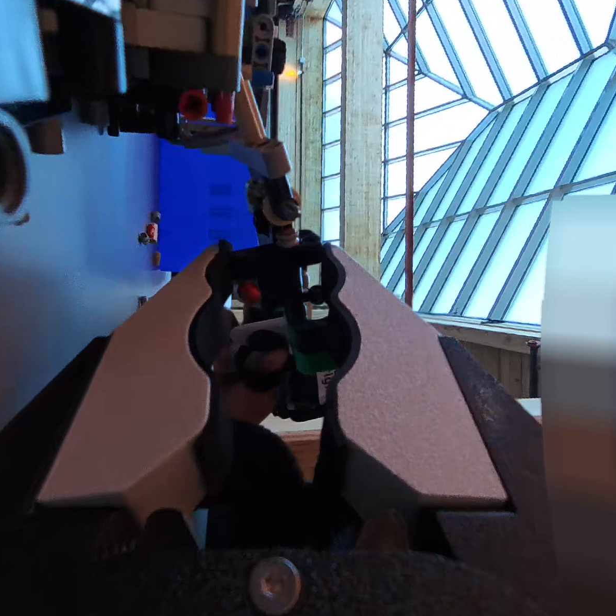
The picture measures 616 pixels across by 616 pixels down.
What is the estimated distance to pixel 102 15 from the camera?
58 mm

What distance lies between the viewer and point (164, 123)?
12.5 cm

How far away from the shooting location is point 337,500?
0.798 feet

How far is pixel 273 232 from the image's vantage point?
133mm

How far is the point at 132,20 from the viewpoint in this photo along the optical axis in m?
0.090

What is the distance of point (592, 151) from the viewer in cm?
481.9

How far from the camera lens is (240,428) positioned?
0.948ft

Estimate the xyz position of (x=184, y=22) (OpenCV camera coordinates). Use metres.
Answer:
(-0.030, -0.068, 0.095)

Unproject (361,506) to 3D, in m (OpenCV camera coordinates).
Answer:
(0.009, 0.036, 0.077)

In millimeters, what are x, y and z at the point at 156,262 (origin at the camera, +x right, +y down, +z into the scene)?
(-144, -43, 377)

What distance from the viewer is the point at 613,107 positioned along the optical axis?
15.543 feet

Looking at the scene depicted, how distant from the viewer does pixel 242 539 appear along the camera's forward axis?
285 millimetres

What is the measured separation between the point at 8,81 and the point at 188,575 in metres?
0.055
